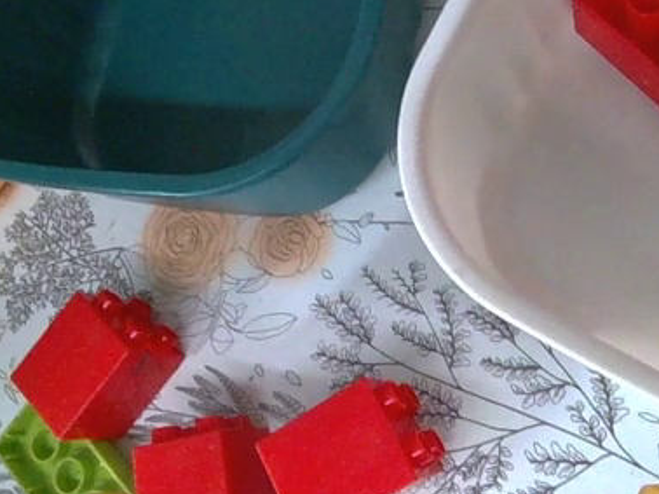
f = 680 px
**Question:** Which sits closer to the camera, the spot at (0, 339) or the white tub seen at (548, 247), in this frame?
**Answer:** white tub seen at (548, 247)

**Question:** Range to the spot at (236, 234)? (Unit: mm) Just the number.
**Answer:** 252

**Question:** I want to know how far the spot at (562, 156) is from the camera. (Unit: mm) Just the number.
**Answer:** 208

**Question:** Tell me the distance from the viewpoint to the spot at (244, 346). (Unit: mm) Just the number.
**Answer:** 240

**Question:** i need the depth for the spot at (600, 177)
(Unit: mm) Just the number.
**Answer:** 203

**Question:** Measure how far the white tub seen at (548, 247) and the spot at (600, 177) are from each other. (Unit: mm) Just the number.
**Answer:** 27

